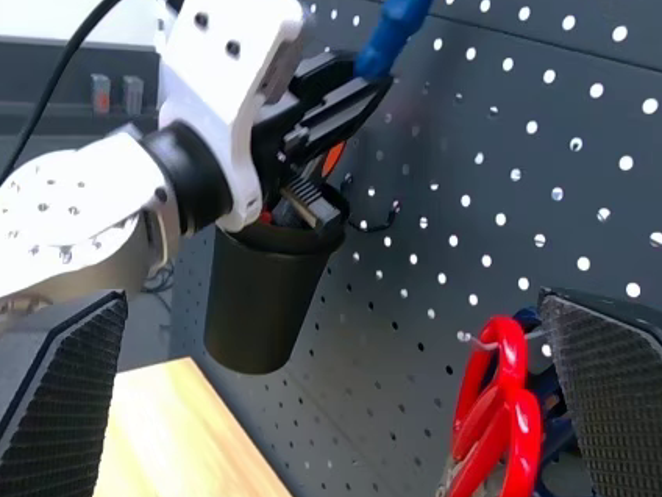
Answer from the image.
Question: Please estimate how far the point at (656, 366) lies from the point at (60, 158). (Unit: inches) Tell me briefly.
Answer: Roughly 8.1 inches in a straight line.

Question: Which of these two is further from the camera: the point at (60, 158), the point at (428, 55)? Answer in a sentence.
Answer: It's the point at (428, 55).

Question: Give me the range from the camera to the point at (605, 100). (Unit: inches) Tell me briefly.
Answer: Close to 10.0 inches.

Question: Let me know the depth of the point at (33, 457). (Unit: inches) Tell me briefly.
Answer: Looks like 2.6 inches.

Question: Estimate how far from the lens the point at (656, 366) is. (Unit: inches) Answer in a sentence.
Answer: That's 3.1 inches.

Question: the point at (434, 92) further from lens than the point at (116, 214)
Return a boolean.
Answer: True

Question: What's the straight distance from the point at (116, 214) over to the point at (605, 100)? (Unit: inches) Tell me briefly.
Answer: About 7.6 inches apart.

